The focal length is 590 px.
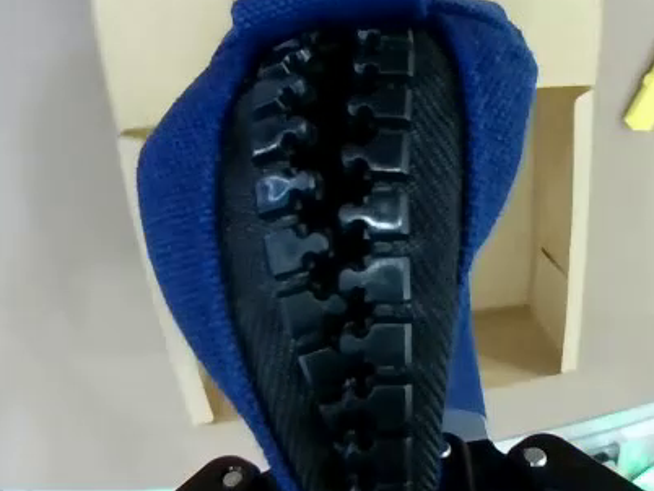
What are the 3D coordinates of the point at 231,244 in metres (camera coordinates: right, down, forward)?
(-0.012, 0.000, 0.075)

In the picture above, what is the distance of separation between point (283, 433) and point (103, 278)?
0.356m

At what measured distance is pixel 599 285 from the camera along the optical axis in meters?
0.419

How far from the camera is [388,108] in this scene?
0.073m

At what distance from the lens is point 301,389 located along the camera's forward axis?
0.244 feet

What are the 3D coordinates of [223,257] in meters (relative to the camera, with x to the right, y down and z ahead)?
(-0.013, 0.002, 0.075)

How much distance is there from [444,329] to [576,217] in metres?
0.254

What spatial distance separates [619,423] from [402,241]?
728 millimetres

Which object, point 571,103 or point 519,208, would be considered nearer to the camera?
point 571,103

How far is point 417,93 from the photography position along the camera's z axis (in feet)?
0.243

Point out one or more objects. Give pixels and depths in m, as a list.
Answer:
- pouch (348, 288): 0.072 m

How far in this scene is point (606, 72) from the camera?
1.151 feet

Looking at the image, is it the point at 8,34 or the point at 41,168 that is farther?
the point at 41,168

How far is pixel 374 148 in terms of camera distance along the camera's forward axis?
0.072 m

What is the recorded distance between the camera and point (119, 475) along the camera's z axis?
1.568 feet

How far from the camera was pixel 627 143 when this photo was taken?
373mm

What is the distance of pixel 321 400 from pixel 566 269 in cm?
28.1

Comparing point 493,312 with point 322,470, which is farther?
point 493,312
